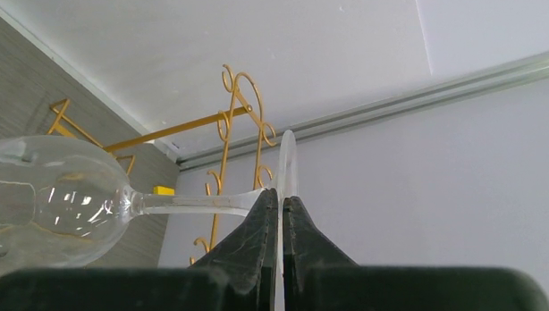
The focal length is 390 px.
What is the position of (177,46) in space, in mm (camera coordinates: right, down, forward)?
(-165, -186, 662)

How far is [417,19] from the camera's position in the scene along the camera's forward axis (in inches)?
23.65

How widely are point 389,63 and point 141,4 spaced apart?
421 millimetres

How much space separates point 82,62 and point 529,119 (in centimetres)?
77.7

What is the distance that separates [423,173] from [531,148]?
16.9 centimetres

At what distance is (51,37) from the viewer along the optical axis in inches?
25.59

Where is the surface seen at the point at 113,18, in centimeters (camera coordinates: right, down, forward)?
(-25.7, -21.9, 61.9)

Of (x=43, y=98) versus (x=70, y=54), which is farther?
(x=70, y=54)

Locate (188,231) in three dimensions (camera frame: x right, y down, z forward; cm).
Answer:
(-18.1, 15.9, 82.4)

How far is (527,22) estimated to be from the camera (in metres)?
0.598

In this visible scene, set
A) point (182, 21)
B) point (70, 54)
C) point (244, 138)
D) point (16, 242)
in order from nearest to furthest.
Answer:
point (16, 242) < point (182, 21) < point (70, 54) < point (244, 138)

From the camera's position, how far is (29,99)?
23.62 inches

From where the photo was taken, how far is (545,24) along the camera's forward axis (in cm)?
59.9

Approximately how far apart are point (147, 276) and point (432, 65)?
72.7 cm

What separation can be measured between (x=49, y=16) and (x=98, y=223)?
1.865ft

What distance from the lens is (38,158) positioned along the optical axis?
18.4cm

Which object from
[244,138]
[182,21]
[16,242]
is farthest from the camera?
[244,138]

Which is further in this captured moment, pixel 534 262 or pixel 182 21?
pixel 182 21

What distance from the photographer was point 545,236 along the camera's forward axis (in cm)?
52.4

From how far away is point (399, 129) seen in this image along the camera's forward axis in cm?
72.7

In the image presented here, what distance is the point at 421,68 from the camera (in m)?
0.682

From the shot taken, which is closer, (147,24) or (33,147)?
(33,147)

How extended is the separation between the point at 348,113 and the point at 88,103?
1.598ft
